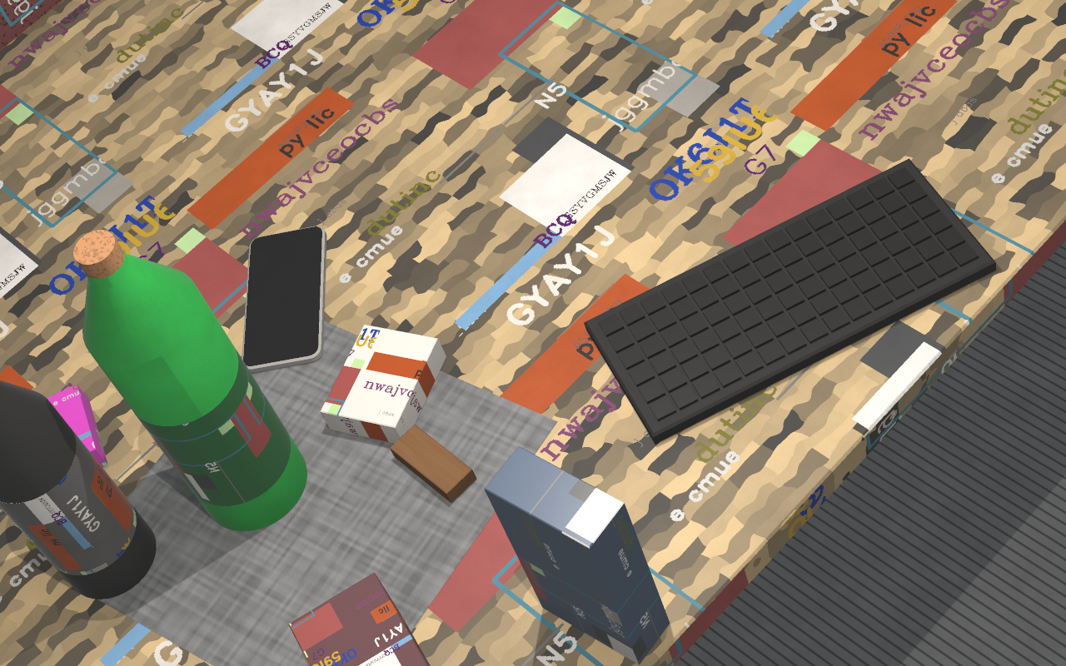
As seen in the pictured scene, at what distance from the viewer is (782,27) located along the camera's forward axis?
64.33 inches

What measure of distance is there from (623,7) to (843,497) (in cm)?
72.7

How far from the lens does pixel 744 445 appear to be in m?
1.386

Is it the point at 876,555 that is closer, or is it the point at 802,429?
the point at 802,429

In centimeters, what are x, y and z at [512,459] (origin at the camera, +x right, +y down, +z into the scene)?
(-1.4, 8.5, 121.8)

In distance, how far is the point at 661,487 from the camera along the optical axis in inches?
54.38

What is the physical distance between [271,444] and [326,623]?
165 mm

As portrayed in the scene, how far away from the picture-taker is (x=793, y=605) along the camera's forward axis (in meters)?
2.079

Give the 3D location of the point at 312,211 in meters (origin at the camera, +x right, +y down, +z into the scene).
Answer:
(-0.198, -0.110, 1.637)

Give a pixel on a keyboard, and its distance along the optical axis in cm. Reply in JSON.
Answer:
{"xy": [786, 299], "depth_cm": 143.6}

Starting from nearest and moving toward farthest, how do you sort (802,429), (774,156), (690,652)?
(802,429) < (774,156) < (690,652)

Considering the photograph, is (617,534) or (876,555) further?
(876,555)

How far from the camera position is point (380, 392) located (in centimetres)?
146.2

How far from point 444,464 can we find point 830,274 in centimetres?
34.0

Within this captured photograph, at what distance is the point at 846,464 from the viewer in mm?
1369

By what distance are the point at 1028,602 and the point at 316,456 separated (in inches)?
36.40

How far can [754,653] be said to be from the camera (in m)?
2.055

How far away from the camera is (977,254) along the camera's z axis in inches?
55.99
